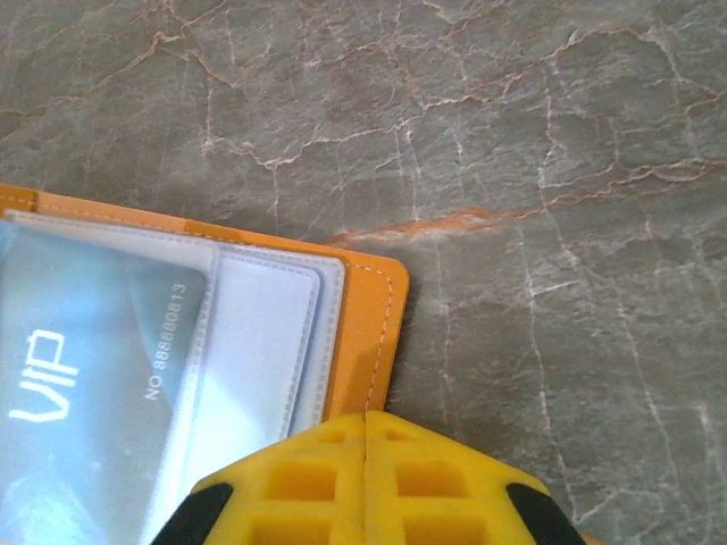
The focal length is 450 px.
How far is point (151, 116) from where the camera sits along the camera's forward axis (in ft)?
0.482

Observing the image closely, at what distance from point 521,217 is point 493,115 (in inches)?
1.06

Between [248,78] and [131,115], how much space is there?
47mm

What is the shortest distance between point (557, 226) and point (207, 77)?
0.116m

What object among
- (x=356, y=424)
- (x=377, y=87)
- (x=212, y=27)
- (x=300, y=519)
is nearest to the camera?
(x=300, y=519)

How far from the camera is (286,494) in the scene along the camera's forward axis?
72mm

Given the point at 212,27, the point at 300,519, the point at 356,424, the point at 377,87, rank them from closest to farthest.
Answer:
1. the point at 300,519
2. the point at 356,424
3. the point at 377,87
4. the point at 212,27

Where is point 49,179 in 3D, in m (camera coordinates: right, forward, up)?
(-0.114, 0.157, 0.032)

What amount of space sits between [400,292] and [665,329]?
0.052m

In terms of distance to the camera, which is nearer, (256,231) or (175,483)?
(175,483)

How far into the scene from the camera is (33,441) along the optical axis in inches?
3.78

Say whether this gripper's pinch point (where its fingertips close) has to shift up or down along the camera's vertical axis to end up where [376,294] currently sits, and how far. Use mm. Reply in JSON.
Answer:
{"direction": "up", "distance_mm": 30}

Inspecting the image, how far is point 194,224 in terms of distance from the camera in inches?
4.12

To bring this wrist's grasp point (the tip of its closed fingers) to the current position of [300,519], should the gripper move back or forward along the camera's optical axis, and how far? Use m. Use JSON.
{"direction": "back", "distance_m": 0.036}

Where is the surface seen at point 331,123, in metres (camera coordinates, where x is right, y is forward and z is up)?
(-0.010, 0.121, 0.040)

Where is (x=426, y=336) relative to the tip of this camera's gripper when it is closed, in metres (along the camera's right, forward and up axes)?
(0.013, 0.006, 0.020)

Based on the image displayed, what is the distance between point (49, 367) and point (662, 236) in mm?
132

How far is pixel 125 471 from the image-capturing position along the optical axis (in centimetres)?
9.6

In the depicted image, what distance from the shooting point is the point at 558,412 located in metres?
0.087

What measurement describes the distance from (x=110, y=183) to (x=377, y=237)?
0.098 m

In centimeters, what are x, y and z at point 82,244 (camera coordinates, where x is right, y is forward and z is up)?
(-6.5, 10.0, 0.5)

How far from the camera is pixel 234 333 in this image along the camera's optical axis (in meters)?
0.097

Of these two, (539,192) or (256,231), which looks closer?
(539,192)

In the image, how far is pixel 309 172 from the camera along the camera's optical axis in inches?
4.73

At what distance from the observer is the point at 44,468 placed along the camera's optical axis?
0.315ft

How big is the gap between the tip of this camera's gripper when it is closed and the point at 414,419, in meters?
0.010
